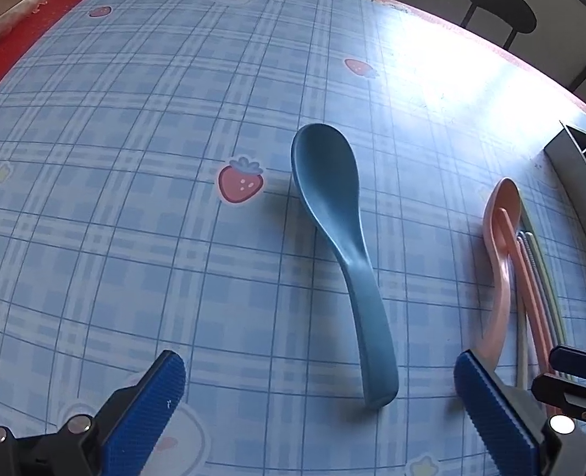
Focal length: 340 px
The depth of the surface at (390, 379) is 0.13 m.
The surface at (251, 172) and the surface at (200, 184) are 0.03 m apart.
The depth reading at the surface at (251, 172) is 0.19 m.
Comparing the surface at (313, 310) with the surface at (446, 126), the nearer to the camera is the surface at (313, 310).
